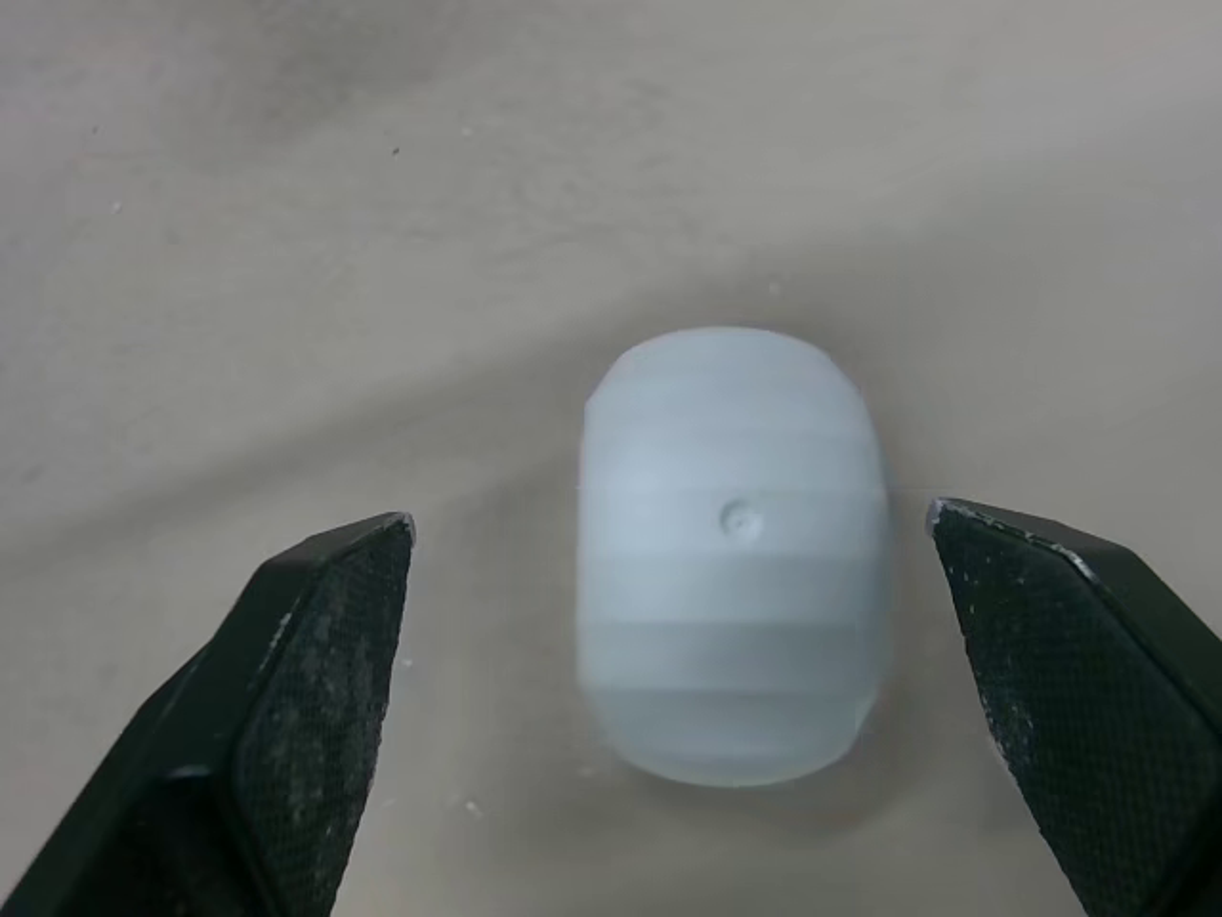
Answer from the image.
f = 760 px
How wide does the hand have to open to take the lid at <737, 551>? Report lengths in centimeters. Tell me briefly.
Probably around 3.8cm.
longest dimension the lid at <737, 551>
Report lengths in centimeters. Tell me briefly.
6.0cm end to end.
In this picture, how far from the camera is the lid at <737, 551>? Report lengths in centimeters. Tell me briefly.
Depth: 8.6cm.
